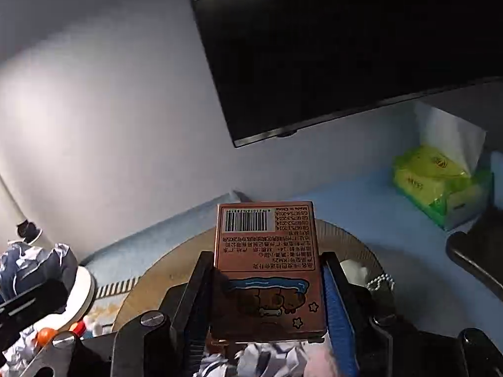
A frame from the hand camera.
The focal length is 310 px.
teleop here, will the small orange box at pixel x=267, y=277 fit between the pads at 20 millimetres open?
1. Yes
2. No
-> 2
